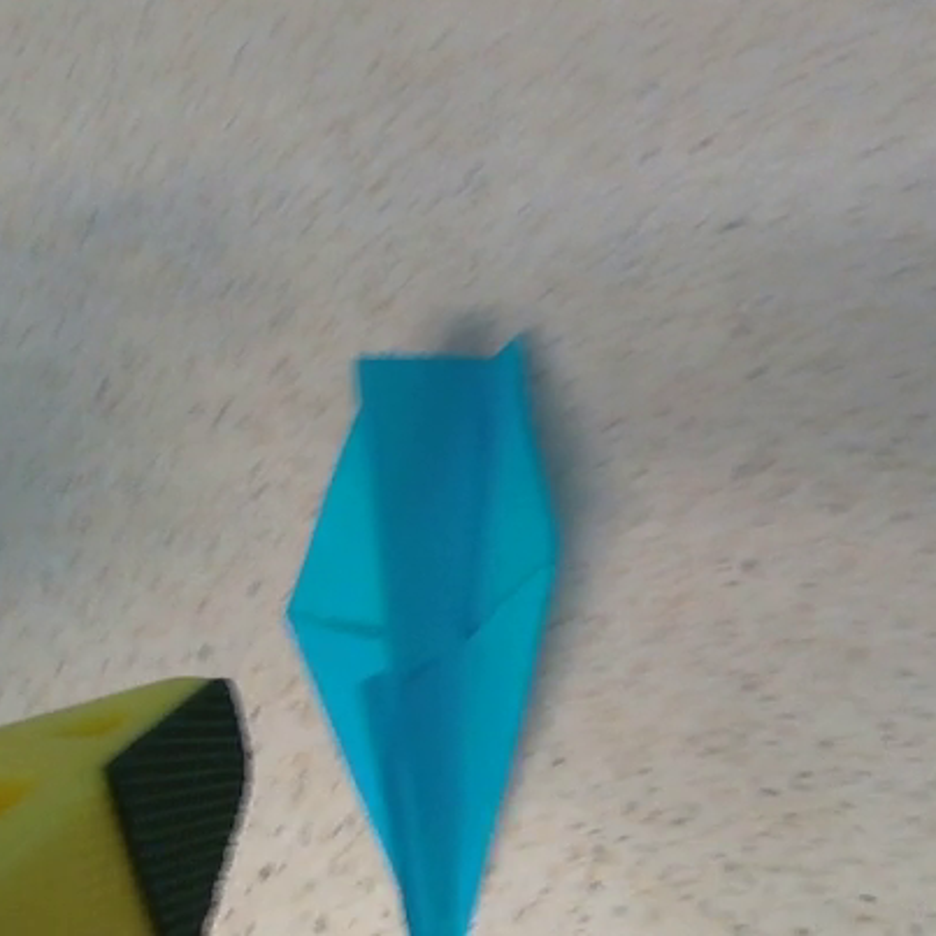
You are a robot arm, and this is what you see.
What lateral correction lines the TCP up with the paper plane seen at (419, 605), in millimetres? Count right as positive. -61
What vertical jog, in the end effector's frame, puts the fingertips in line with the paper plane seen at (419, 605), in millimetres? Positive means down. 125
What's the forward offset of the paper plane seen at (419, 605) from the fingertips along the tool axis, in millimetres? 170
